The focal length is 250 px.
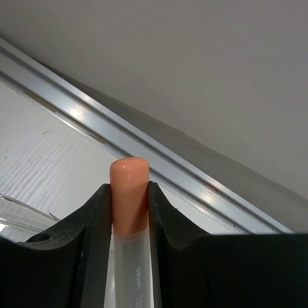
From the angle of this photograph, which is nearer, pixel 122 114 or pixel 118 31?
pixel 118 31

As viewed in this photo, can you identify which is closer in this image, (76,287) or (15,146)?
(76,287)

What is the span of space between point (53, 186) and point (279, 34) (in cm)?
24.7

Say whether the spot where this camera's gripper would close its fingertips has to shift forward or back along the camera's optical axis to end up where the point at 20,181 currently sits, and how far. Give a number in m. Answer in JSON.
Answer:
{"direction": "forward", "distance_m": 0.083}

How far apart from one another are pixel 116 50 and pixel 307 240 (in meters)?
0.289

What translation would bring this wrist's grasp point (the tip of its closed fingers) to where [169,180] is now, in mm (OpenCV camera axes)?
(32, 12, 163)

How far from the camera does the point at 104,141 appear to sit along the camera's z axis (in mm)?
319

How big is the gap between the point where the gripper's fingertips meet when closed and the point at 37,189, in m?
0.132

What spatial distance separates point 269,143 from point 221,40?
141mm

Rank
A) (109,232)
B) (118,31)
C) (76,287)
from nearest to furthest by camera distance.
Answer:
(76,287) → (109,232) → (118,31)

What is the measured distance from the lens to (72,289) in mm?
62

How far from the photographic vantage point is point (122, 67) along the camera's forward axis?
30.0cm

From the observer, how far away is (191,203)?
312 millimetres

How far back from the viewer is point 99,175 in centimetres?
27.0

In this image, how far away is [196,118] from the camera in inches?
12.64

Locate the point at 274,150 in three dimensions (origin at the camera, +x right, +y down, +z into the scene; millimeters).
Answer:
(148, -4, 319)

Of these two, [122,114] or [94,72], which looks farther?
[122,114]

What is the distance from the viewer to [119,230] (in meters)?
0.141

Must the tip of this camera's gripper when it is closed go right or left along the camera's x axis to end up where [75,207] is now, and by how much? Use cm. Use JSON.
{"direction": "left", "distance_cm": 6.3}

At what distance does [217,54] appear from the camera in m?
0.252

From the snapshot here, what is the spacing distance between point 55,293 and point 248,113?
279mm

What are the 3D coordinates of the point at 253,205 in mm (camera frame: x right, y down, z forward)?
(140, 73, 367)

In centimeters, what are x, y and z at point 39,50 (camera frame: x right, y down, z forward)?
(-14.7, -13.3, 31.7)

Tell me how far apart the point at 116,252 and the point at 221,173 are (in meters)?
0.250

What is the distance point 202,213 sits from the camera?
308 millimetres

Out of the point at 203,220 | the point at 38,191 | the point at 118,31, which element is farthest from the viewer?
the point at 203,220
